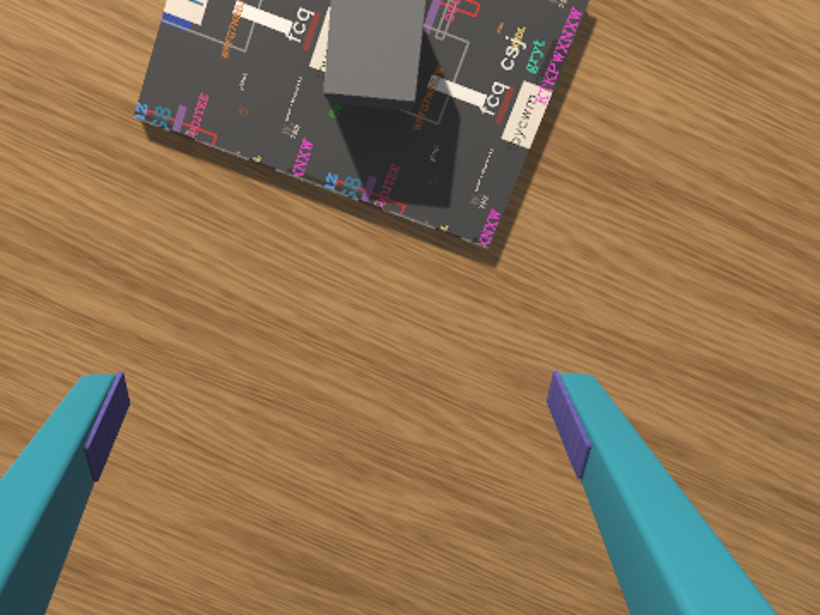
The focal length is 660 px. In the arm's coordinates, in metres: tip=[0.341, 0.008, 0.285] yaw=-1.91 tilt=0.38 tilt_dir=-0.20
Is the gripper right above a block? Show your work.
Block: pixel (374, 53)
Going straight down, the gripper lands at: (366, 246)
Offset right in the image ≈ 0.004 m
Offset up in the image ≈ 0.082 m
Image right, in the arm's axes = (cos(yaw), sin(yaw)) = (cos(-1.91), sin(-1.91)) = (-0.333, -0.943)
Image up, in the arm's axes = (-sin(yaw), cos(yaw)) = (0.943, -0.333)
Move = offset right × image right + offset up × image up = 0.004 × (-0.333, -0.943) + 0.082 × (0.943, -0.333) = (0.076, -0.031) m
Target = tip + move = (0.341, 0.008) + (0.076, -0.031) = (0.417, -0.023) m
Length of the move = √(0.076² + (-0.031)²) = 0.082 m
Lined up (within 0.02 m)? 0.082 ≥ 0.02, so no
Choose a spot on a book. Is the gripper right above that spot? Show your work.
Book: pixel (363, 152)
Going straight down, the gripper lands at: (366, 246)
Offset right in the image ≈ -0.001 m
Offset up in the image ≈ 0.044 m
Image right, in the arm's axes = (cos(yaw), sin(yaw)) = (cos(-1.91), sin(-1.91)) = (-0.333, -0.943)
Image up, in the arm's axes = (-sin(yaw), cos(yaw)) = (0.943, -0.333)
Move = offset right × image right + offset up × image up = -0.001 × (-0.333, -0.943) + 0.044 × (0.943, -0.333) = (0.042, -0.014) m
Target = tip + move = (0.341, 0.008) + (0.042, -0.014) = (0.383, -0.006) m
Length of the move = √(0.042² + (-0.014)²) = 0.044 m
Lined up (within 0.02 m)? 0.044 ≥ 0.02, so no
